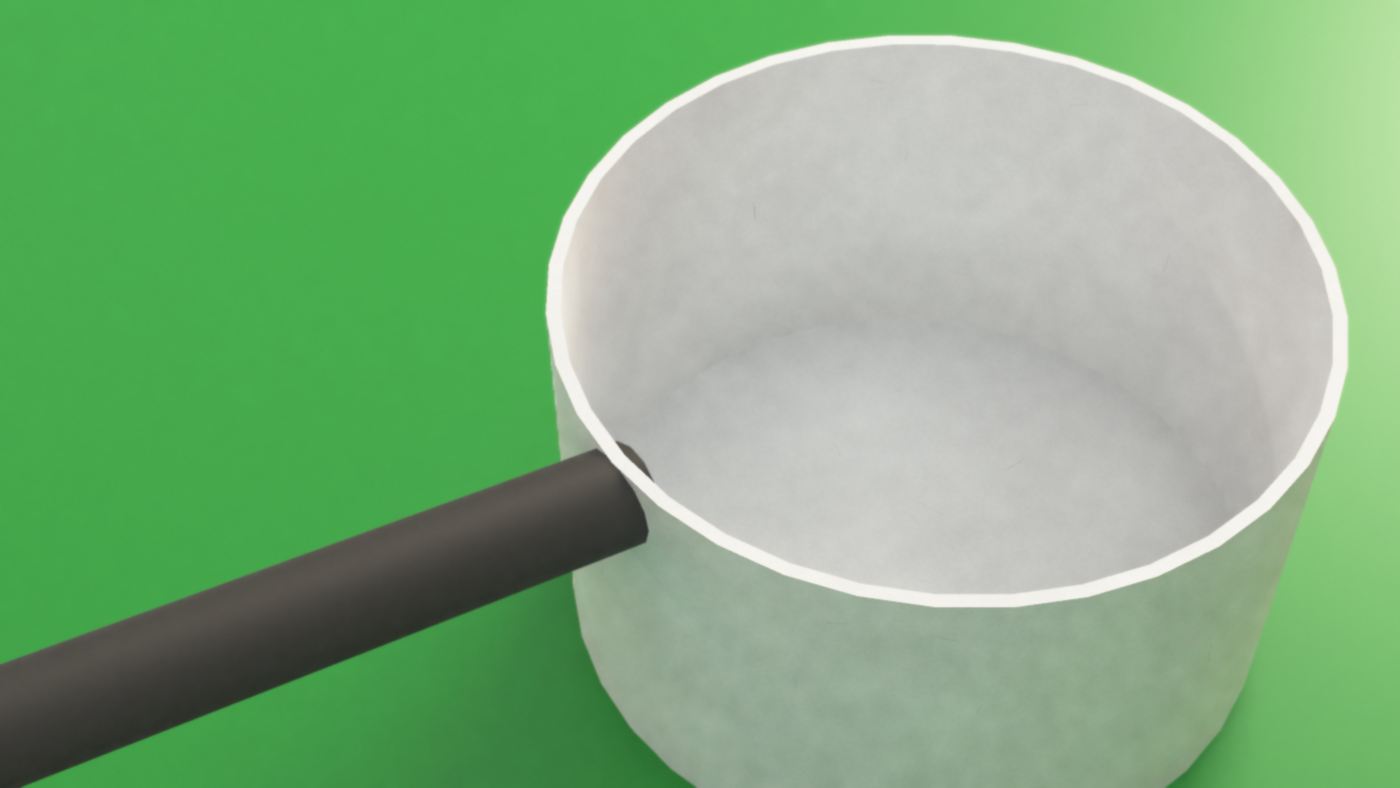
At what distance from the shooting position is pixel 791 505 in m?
0.596

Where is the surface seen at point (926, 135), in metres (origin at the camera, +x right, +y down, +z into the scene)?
(0.055, -0.063, 0.594)

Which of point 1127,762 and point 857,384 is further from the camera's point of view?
point 857,384

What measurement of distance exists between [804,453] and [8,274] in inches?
8.77

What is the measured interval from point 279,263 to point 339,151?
0.047 metres

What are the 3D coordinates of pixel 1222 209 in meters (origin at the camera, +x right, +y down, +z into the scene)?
(0.121, -0.043, 0.561)

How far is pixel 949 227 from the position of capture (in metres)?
0.614

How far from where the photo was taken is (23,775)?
0.420 metres

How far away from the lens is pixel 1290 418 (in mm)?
546

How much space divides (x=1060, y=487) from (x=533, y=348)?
14.2 cm

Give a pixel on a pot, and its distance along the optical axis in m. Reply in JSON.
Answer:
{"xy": [862, 416], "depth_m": 0.616}

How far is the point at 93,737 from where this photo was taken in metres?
0.426

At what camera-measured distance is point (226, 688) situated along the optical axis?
439mm

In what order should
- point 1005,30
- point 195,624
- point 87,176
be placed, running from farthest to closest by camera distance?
point 1005,30 → point 87,176 → point 195,624

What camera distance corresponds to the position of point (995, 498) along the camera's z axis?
59.8cm

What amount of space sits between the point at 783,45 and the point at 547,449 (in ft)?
0.561

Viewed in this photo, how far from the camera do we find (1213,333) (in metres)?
0.582

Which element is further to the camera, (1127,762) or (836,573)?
(836,573)
